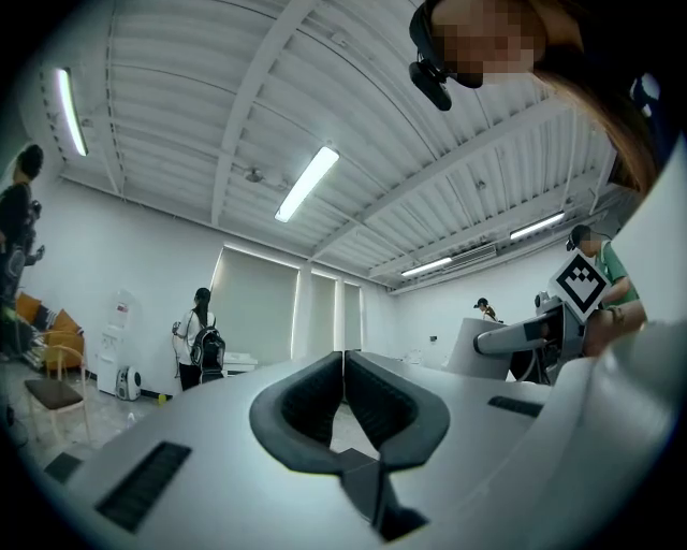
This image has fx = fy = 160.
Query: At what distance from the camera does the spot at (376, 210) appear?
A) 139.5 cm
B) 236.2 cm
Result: B)
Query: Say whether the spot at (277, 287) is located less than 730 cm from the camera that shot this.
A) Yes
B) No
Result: A)
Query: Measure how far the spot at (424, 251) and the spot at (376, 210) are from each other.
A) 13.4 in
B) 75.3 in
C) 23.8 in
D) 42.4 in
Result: B)
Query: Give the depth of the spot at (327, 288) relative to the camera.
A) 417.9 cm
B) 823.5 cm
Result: A)
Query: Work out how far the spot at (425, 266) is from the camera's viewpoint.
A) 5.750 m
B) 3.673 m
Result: B)
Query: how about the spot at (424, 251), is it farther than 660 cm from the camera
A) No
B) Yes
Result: A)
